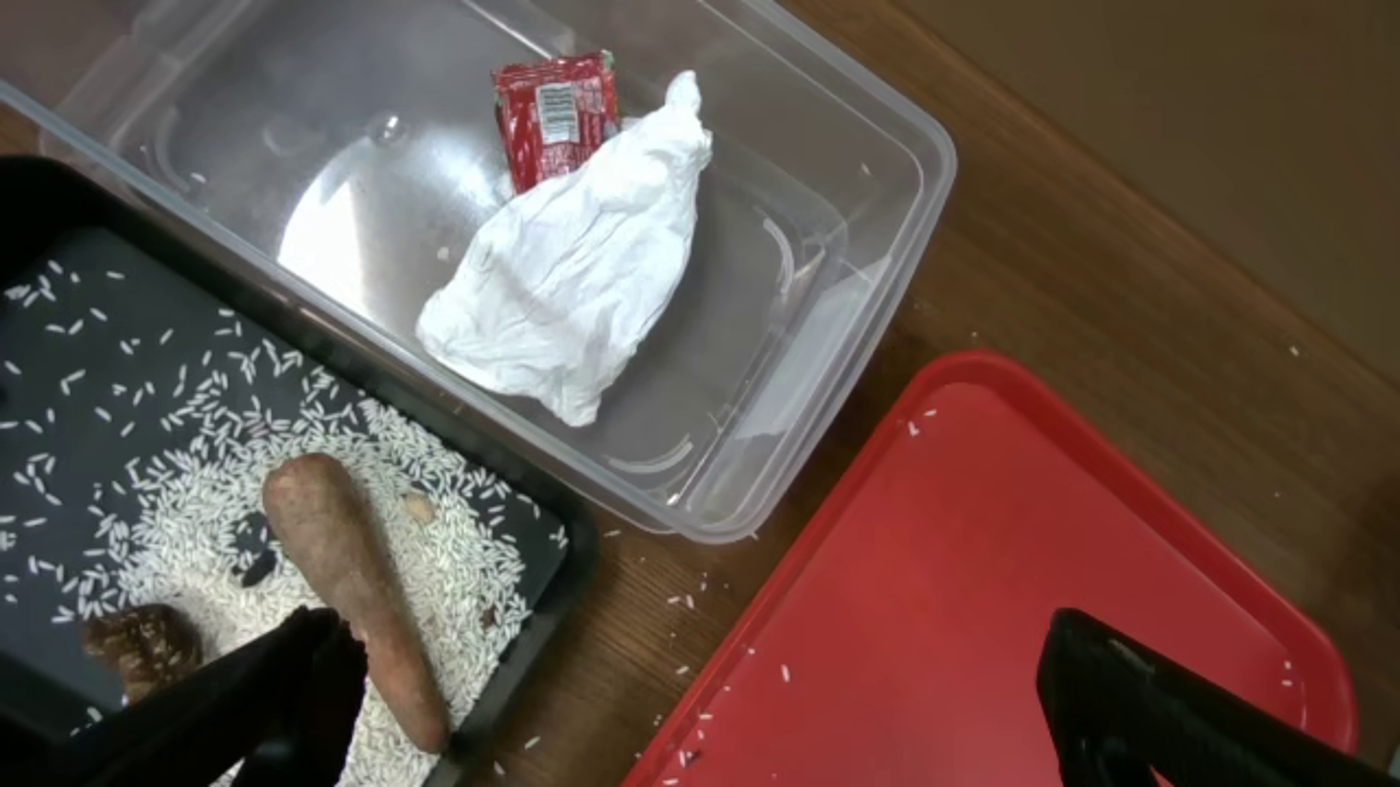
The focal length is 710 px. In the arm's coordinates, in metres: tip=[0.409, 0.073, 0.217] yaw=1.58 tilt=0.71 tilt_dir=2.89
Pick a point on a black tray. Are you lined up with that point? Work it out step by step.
Black tray: at (547, 573)
Where the gripper would land if lowered vertically: (587, 583)
Error right in the picture: about -0.017 m
Error up in the picture: about 0.004 m
Picture right, in the arm's axes = (cos(yaw), sin(yaw)) = (cos(1.58), sin(1.58)) = (-0.009, 1.000)
Picture up, in the arm's axes = (-sin(yaw), cos(yaw)) = (-1.000, -0.009)
Move = error right * picture right + error up * picture up = -0.017 * (-0.009, 1.000) + 0.004 * (-1.000, -0.009) = (-0.004, -0.017) m
Target = tip + move = (0.409, 0.073) + (-0.004, -0.017) = (0.405, 0.056) m
Length of the move = sqrt((-0.004)^2 + (-0.017)^2) = 0.017 m
Lined up (within 0.02 m)? 0.017 < 0.02, so yes
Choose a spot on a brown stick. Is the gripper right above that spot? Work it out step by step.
Brown stick: at (351, 580)
Where the gripper would land if lowered vertically: (587, 583)
Error right in the picture: about -0.090 m
Error up in the picture: about 0.002 m
Picture right, in the arm's axes = (cos(yaw), sin(yaw)) = (cos(1.58), sin(1.58)) = (-0.009, 1.000)
Picture up, in the arm's axes = (-sin(yaw), cos(yaw)) = (-1.000, -0.009)
Move = error right * picture right + error up * picture up = -0.090 * (-0.009, 1.000) + 0.002 * (-1.000, -0.009) = (-0.001, -0.090) m
Target = tip + move = (0.409, 0.073) + (-0.001, -0.090) = (0.408, -0.017) m
Length of the move = sqrt((-0.001)^2 + (-0.090)^2) = 0.090 m
Lined up (within 0.02 m)? 0.090 >= 0.02, so no
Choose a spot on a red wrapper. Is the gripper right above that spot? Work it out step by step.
Red wrapper: at (554, 121)
Where the gripper would land if lowered vertically: (587, 583)
Error right in the picture: about -0.025 m
Error up in the picture: about 0.201 m
Picture right, in the arm's axes = (cos(yaw), sin(yaw)) = (cos(1.58), sin(1.58)) = (-0.009, 1.000)
Picture up, in the arm's axes = (-sin(yaw), cos(yaw)) = (-1.000, -0.009)
Move = error right * picture right + error up * picture up = -0.025 * (-0.009, 1.000) + 0.201 * (-1.000, -0.009) = (-0.201, -0.027) m
Target = tip + move = (0.409, 0.073) + (-0.201, -0.027) = (0.208, 0.046) m
Length of the move = sqrt((-0.201)^2 + (-0.027)^2) = 0.203 m
Lined up (within 0.02 m)? 0.203 >= 0.02, so no
